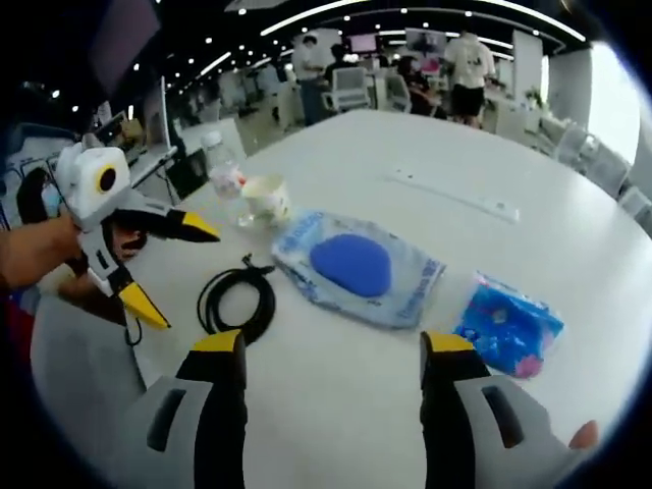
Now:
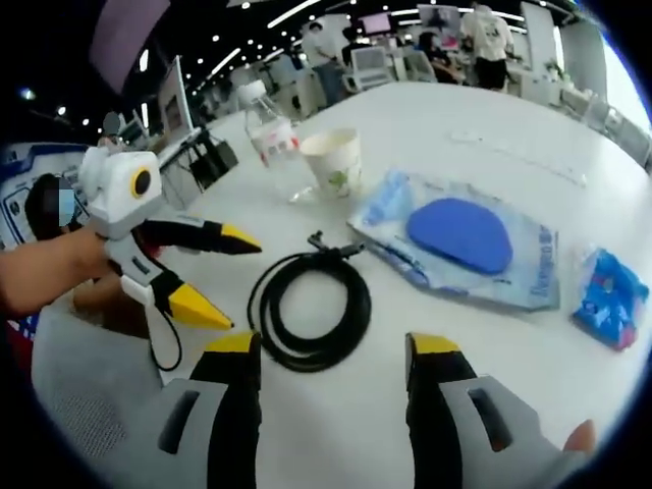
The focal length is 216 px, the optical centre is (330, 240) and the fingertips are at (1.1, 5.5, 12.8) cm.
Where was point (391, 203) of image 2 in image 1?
[304, 236]
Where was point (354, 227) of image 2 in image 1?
[272, 253]
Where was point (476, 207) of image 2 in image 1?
[370, 243]
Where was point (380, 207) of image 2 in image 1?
[295, 239]
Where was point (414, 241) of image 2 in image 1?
[313, 266]
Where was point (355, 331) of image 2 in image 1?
[260, 323]
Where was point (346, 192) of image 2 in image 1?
[275, 223]
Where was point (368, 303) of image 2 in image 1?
[273, 306]
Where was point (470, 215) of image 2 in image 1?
[362, 249]
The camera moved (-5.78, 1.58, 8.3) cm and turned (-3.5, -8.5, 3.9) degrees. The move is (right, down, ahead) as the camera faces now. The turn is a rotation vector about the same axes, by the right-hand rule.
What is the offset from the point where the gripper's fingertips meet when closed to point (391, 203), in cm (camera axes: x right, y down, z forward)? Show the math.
In image 1: (304, 236)
Lens distortion: small
With the camera's turn undone = (304, 236) rotated by (3.5, 8.5, -3.9) degrees = (335, 224)
Parallax in x = 335 - 391 = -56 px
Pixels from centre = 335 - 330 = 5 px
Depth = (focal length * move right - pixels from centre * move ahead) / parallax = (216 * (-5.78) - 5 * 8.3) / (-56) = (-1248.48 - 41.5) / (-56) = -1289.98 / (-56) = 23.0 cm
Right of the camera ≈ 6.8 cm
Down from the camera ≈ -4.1 cm
Offset = (right, down, depth) - fingertips = (6.8, -4.1, 23.0) - (1.1, 5.5, 12.8) = (5.7, -9.6, 10.2) cm
Between the fingers? no
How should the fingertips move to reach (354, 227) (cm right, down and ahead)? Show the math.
In image 1: (272, 253)
Lens distortion: small
With the camera's turn undone = (272, 253) rotated by (3.5, 8.5, -3.9) degrees = (306, 242)
Parallax in x = 306 - 354 = -48 px
Pixels from centre = 306 - 330 = -24 px
Depth = (focal length * move right - pixels from centre * move ahead) / parallax = (216 * (-5.78) - (-24) * 8.3) / (-48) = (-1248.48 - (-199.2)) / (-48) = -1049.28 / (-48) = 21.9 cm
Right of the camera = (x - centre x) * depth / focal length = (354 - 330) * 21.9 / 216 = 2.4 cm
Down from the camera = (y - centre y) * depth / focal length = (227 - 240) * 21.9 / 216 = -1.3 cm
Offset = (right, down, depth) - fingertips = (2.4, -1.3, 21.9) - (1.1, 5.5, 12.8) = (1.3, -6.8, 9.1) cm
Between the fingers? no
